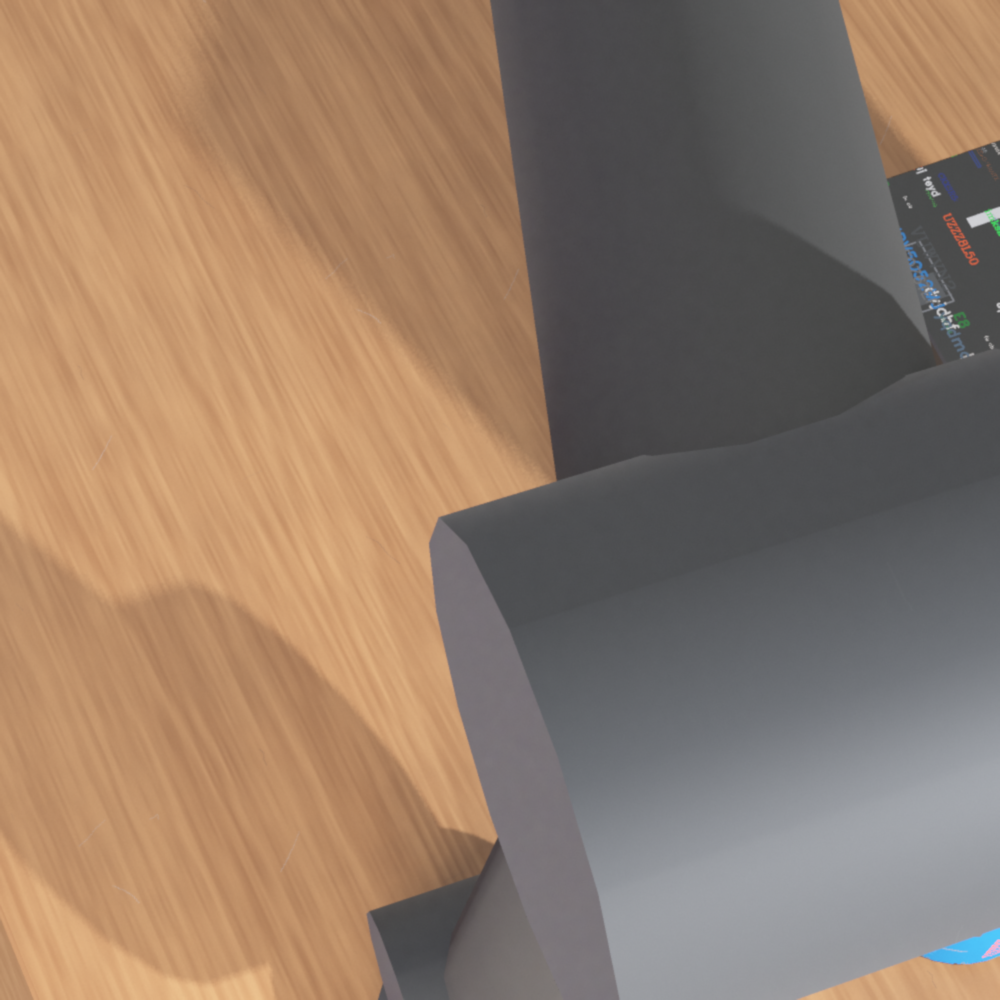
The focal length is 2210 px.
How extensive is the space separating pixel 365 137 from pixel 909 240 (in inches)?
11.99

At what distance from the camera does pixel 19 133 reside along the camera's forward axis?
964 mm

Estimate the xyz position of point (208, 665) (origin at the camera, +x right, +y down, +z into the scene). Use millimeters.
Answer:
(-113, 64, 859)

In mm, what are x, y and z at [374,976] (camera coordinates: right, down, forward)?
(-46, 174, 808)

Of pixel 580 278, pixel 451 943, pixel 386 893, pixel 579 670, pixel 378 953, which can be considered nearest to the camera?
pixel 579 670

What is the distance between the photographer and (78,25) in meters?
0.99

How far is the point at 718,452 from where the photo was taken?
30.7 cm

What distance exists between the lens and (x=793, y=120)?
346mm

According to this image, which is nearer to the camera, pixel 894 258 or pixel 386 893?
pixel 894 258

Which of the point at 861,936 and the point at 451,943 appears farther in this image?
the point at 451,943

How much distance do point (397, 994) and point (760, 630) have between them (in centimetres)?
43.4

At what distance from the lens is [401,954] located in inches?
26.68

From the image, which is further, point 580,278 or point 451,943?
point 451,943

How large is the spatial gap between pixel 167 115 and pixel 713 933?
2.446ft

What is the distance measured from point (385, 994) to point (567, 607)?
51.7cm

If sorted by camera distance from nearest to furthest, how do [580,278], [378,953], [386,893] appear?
1. [580,278]
2. [378,953]
3. [386,893]

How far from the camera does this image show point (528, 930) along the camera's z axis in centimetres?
45.0

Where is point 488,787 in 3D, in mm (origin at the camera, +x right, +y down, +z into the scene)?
(-2, 45, 343)

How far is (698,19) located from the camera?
35.6cm

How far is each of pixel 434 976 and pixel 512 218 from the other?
1.273 ft

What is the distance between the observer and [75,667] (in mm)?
856

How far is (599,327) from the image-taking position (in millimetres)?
334

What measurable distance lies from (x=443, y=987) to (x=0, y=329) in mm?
384
